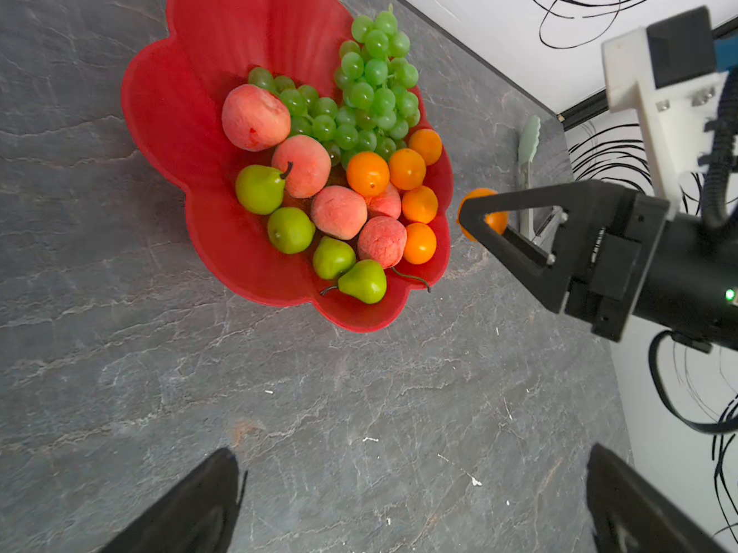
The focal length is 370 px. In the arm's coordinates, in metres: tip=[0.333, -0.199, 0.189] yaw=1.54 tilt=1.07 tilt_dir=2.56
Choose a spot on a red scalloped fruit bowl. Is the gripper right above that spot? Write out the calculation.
Red scalloped fruit bowl: at (207, 27)
Spot straight below the gripper: (198, 431)
Offset right in the picture ~ -0.050 m, after correcting for the viewing angle (in raw pixels, the point is right of the landing spot)
Offset up in the picture ~ 0.224 m
Picture right, in the arm's axes = (cos(yaw), sin(yaw)) = (cos(1.54), sin(1.54)) = (0.031, 1.000)
Picture up, in the arm's axes = (-sin(yaw), cos(yaw)) = (-1.000, 0.031)
Move = offset right * picture right + offset up * picture up = -0.050 * (0.031, 1.000) + 0.224 * (-1.000, 0.031) = (-0.226, -0.043) m
New position = tip + move = (0.333, -0.199) + (-0.226, -0.043) = (0.107, -0.242) m
Distance to move = sqrt((-0.226)**2 + (-0.043)**2) = 0.230 m
Lined up (within 0.02 m)? 0.230 >= 0.02, so no
